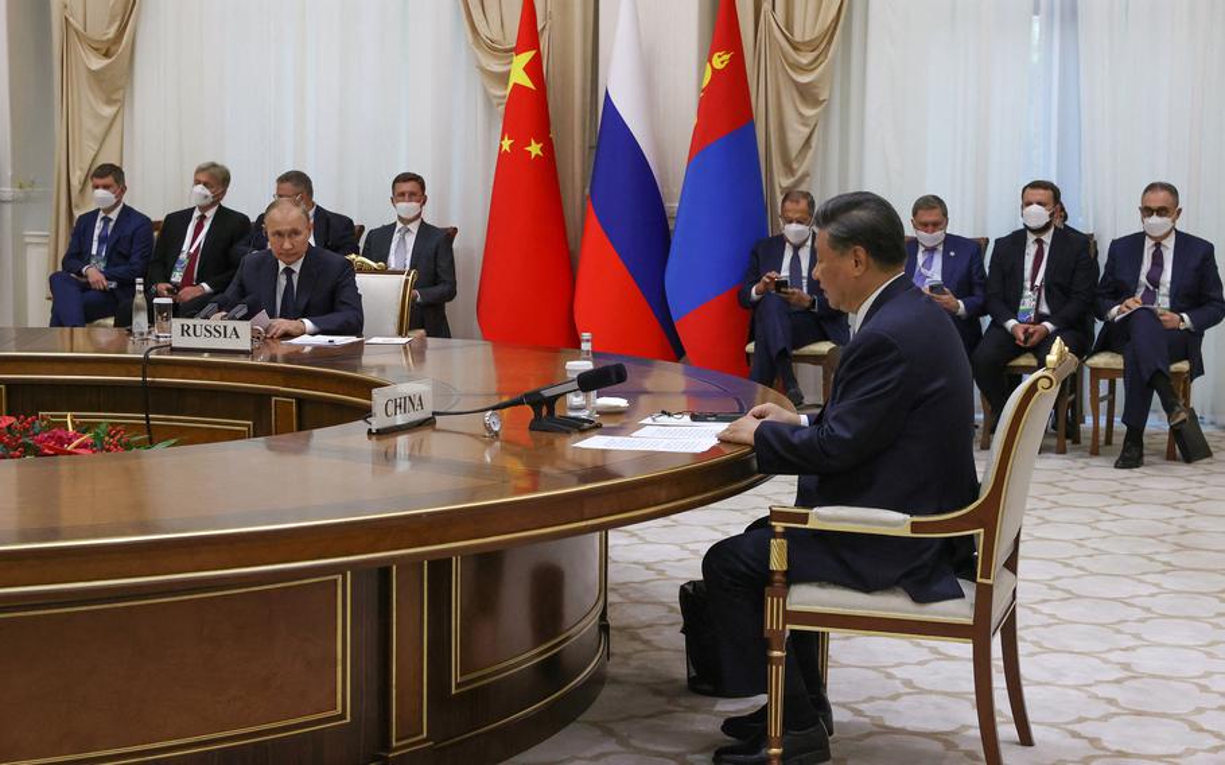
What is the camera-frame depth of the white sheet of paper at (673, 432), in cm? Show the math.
Edges: (633, 431), (721, 431)
True size parallel to the image plane ~ 19.3 cm
Size in pixels = 721 - 633 = 88 px
Focal length ~ 1380 px
Depth = focal length * true size / size in pixels = 1380 * 19.3 / 88 = 302.7 cm
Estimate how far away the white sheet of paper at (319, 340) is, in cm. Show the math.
Edges: (288, 340), (361, 340)
True size parallel to the image plane ~ 26.0 cm
Size in pixels = 361 - 288 = 73 px
Depth = focal length * true size / size in pixels = 1380 * 26.0 / 73 = 491.5 cm
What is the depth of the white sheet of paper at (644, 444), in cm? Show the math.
Edges: (576, 442), (714, 446)
True size parallel to the image plane ~ 28.7 cm
Size in pixels = sqrt((714 - 576)**2 + (446 - 442)**2) = 138 px
Depth = focal length * true size / size in pixels = 1380 * 28.7 / 138 = 287.0 cm
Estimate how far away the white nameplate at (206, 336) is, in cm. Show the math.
Edges: (171, 334), (252, 336)
True size parallel to the image plane ~ 26.8 cm
Size in pixels = sqrt((252 - 171)**2 + (336 - 334)**2) = 81 px
Depth = focal length * true size / size in pixels = 1380 * 26.8 / 81 = 456.6 cm
